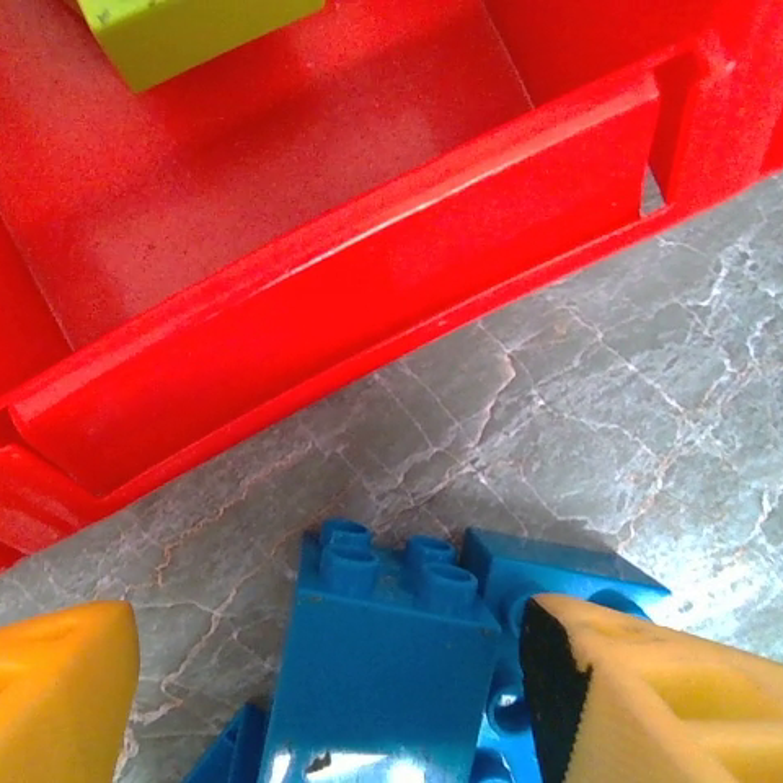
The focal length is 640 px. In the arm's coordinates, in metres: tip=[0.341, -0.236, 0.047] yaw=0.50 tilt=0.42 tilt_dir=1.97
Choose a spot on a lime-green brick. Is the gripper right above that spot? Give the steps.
Lime-green brick: at (193, 25)
Going straight down, the gripper lands at: (321, 630)
Offset right in the image: about -0.015 m
Offset up in the image: about 0.083 m
Image right, in the arm's axes = (cos(yaw), sin(yaw)) = (cos(0.50), sin(0.50)) = (0.878, 0.479)
Image up, in the arm's axes = (-sin(yaw), cos(yaw)) = (-0.479, 0.878)
Move = offset right * image right + offset up * image up = -0.015 * (0.878, 0.479) + 0.083 * (-0.479, 0.878) = (-0.053, 0.066) m
Goal = tip + move = (0.341, -0.236) + (-0.053, 0.066) = (0.288, -0.170) m
Distance to move = sqrt((-0.053)^2 + 0.066^2) = 0.085 m
Lined up (within 0.02 m)? 0.085 >= 0.02, so no
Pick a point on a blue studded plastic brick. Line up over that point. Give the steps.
Blue studded plastic brick: at (379, 645)
Going straight down, the gripper lands at: (321, 630)
Offset right in the image: about 0.009 m
Offset up in the image: about -0.002 m
Image right, in the arm's axes = (cos(yaw), sin(yaw)) = (cos(0.50), sin(0.50)) = (0.878, 0.479)
Image up, in the arm's axes = (-sin(yaw), cos(yaw)) = (-0.479, 0.878)
Move = offset right * image right + offset up * image up = 0.009 * (0.878, 0.479) + (-0.002) * (-0.479, 0.878) = (0.009, 0.003) m
Goal = tip + move = (0.341, -0.236) + (0.009, 0.003) = (0.350, -0.233) m
Distance to move = sqrt(0.009^2 + 0.003^2) = 0.009 m
Already lined up (within 0.02 m)? 0.009 < 0.02, so yes
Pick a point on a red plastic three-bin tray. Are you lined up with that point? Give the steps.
Red plastic three-bin tray: at (338, 327)
Going straight down, the gripper lands at: (321, 630)
Offset right in the image: about 0.003 m
Offset up in the image: about 0.044 m
Image right, in the arm's axes = (cos(yaw), sin(yaw)) = (cos(0.50), sin(0.50)) = (0.878, 0.479)
Image up, in the arm's axes = (-sin(yaw), cos(yaw)) = (-0.479, 0.878)
Move = offset right * image right + offset up * image up = 0.003 * (0.878, 0.479) + 0.044 * (-0.479, 0.878) = (-0.018, 0.040) m
Goal = tip + move = (0.341, -0.236) + (-0.018, 0.040) = (0.323, -0.196) m
Distance to move = sqrt((-0.018)^2 + 0.040^2) = 0.044 m
Lined up (within 0.02 m)? 0.044 >= 0.02, so no
